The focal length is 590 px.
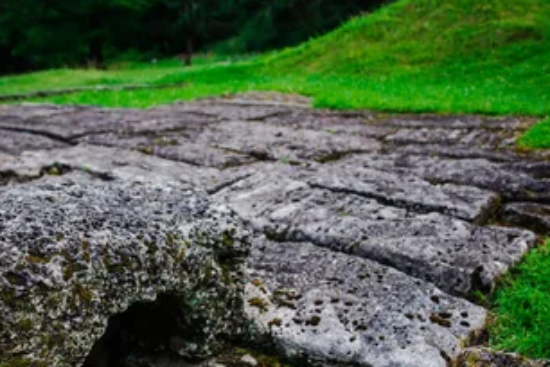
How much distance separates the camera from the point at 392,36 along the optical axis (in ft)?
44.9

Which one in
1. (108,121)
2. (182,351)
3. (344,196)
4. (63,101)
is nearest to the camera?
(182,351)

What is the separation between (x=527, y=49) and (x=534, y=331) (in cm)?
1047

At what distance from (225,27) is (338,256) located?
1609 inches

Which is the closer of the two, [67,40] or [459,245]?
[459,245]

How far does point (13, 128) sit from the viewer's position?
20.4ft

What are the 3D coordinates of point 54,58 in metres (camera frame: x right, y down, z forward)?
(-14.27, -8.11, 37.08)

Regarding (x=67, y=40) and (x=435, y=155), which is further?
(x=67, y=40)

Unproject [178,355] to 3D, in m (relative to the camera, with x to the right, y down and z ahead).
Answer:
(-0.35, 0.63, 2.08)

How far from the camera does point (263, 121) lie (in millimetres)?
6695

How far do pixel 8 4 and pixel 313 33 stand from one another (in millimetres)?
19233

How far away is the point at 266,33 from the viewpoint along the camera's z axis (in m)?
35.9

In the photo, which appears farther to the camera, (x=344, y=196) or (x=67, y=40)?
(x=67, y=40)

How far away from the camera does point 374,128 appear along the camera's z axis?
6.24 metres

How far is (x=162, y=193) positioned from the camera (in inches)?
89.5

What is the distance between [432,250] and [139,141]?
328 cm

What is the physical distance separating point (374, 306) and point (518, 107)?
5.51m

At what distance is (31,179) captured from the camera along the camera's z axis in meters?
3.90

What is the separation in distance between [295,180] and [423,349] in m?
2.04

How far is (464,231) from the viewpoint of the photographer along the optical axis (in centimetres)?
311

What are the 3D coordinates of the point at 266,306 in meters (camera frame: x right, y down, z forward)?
(-0.04, 0.50, 2.34)

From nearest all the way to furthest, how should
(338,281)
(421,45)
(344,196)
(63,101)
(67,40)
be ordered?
(338,281), (344,196), (63,101), (421,45), (67,40)

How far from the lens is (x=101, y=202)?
2.03 m
